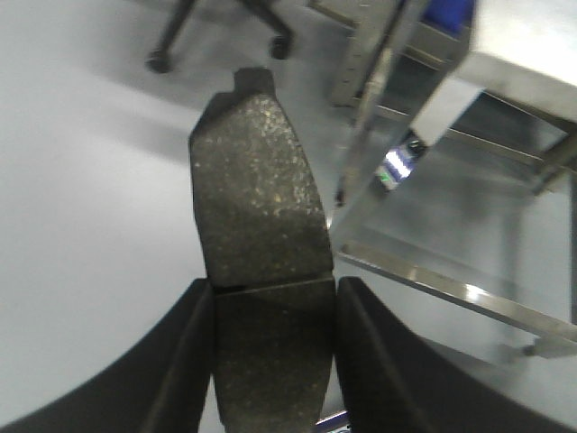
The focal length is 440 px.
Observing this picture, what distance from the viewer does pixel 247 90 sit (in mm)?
119

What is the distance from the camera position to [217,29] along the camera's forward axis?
55.32 inches

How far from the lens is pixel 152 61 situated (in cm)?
122.9

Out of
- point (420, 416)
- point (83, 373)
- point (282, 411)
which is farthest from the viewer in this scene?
point (83, 373)

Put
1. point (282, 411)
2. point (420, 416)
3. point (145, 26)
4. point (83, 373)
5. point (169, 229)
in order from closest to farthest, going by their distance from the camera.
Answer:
point (420, 416) < point (282, 411) < point (83, 373) < point (169, 229) < point (145, 26)

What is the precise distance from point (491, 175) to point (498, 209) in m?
0.116

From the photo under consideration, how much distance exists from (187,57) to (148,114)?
235 millimetres

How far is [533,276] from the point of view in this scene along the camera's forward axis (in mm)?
1309

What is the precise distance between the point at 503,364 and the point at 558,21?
0.992 metres

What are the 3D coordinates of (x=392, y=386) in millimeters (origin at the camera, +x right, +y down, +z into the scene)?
(20, 32, 76)

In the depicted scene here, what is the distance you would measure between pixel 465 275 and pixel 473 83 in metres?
0.974

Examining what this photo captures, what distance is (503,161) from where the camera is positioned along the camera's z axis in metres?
1.449

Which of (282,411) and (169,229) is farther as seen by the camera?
(169,229)

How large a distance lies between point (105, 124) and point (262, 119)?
1184 mm

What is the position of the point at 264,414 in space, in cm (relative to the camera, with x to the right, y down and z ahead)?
(-0.3, 6.3, 13.0)

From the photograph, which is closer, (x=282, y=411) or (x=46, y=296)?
(x=282, y=411)

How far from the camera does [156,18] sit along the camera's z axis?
1.382 metres

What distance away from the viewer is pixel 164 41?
3.893ft

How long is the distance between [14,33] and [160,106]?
0.459 metres

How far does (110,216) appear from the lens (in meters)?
1.092

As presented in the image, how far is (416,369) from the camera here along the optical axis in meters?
0.079

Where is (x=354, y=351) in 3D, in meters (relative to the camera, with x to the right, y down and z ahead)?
(0.018, 0.036, 0.104)

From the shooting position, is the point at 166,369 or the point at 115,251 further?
the point at 115,251
